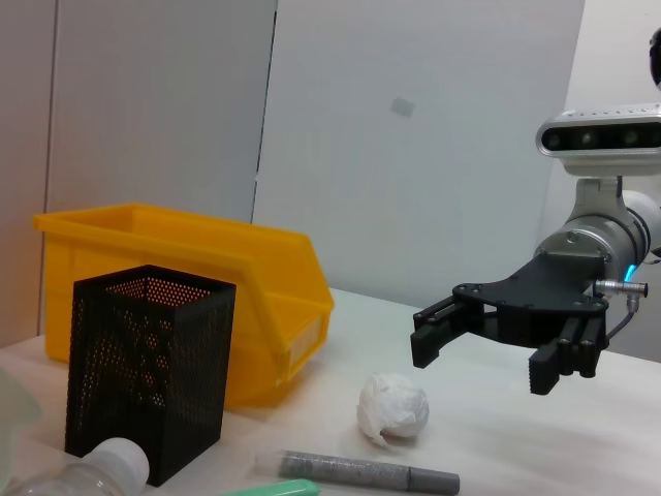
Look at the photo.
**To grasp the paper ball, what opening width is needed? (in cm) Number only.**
5.3

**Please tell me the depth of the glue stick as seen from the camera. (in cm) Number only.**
39.8

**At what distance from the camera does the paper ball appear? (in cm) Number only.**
44.5

